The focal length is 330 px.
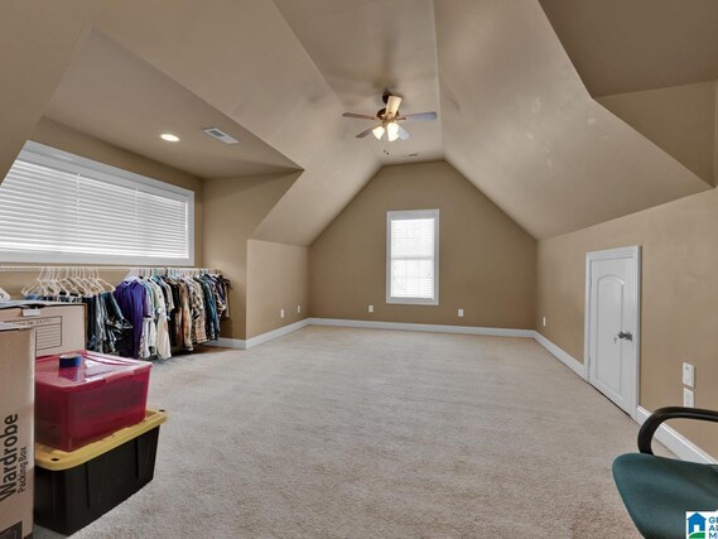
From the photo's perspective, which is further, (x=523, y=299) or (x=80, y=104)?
(x=523, y=299)

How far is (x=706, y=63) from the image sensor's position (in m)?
1.77

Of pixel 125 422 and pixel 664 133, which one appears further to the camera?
pixel 664 133

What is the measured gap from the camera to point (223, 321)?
4.64 m

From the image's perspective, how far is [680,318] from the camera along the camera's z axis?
83.1 inches

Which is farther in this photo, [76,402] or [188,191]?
[188,191]

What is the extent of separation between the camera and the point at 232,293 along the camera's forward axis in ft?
15.1

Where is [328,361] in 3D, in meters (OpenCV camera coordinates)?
(-0.38, 1.14, 4.03)

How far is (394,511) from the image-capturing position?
5.17 feet

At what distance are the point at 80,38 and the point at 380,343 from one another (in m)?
4.40

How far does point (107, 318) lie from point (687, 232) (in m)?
4.71

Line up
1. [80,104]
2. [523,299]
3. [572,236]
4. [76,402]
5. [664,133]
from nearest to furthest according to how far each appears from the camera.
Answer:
[76,402] < [664,133] < [80,104] < [572,236] < [523,299]

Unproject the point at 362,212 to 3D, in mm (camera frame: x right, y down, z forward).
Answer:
(61, -1076, 6197)

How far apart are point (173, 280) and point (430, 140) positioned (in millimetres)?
3922

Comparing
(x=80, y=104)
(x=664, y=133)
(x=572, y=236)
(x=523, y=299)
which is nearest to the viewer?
(x=664, y=133)

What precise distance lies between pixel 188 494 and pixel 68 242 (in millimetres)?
2777

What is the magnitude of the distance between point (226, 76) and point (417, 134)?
276cm

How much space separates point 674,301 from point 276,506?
2695mm

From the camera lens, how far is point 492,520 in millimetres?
1526

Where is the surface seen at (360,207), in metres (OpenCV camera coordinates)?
(0.01, -1.17, 6.20)

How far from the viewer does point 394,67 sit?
2.87 m

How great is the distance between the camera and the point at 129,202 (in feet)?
12.1

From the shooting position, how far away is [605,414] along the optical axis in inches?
105
